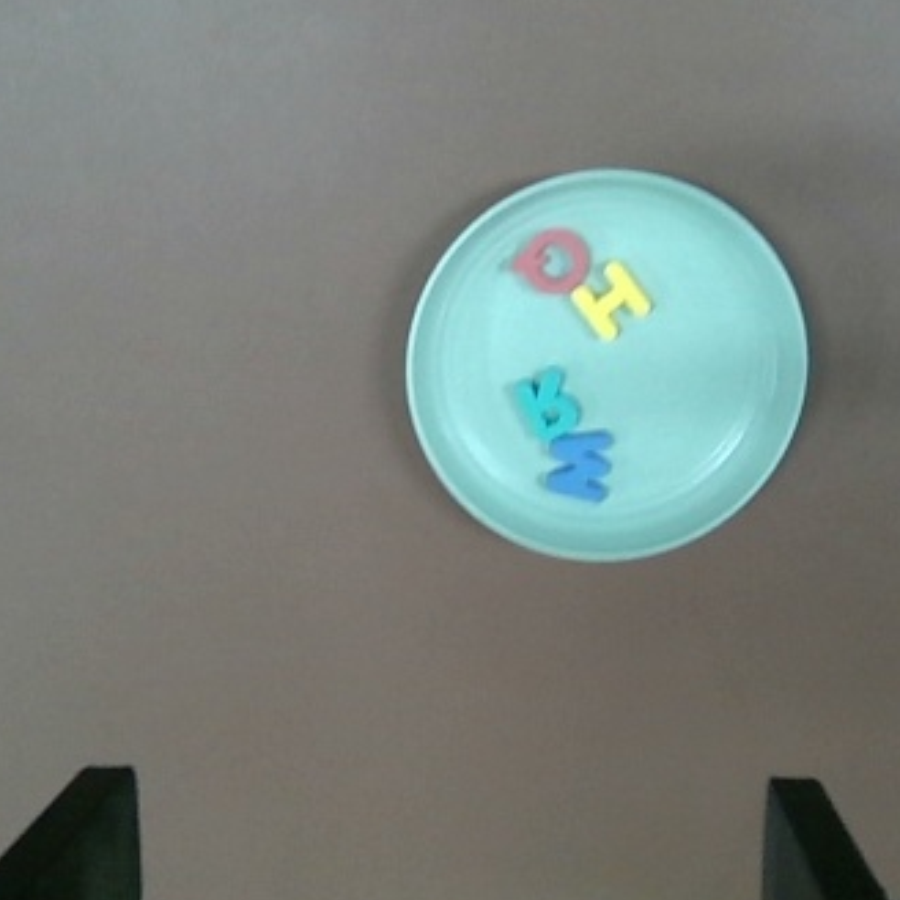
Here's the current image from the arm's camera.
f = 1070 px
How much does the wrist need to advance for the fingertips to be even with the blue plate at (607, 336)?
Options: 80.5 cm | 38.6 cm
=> 38.6 cm
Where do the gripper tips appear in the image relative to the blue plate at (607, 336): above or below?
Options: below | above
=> below
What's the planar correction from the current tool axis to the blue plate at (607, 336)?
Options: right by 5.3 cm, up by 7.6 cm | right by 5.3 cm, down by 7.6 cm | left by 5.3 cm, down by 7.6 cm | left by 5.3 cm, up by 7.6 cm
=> right by 5.3 cm, up by 7.6 cm
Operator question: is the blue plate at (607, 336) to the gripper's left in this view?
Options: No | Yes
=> No
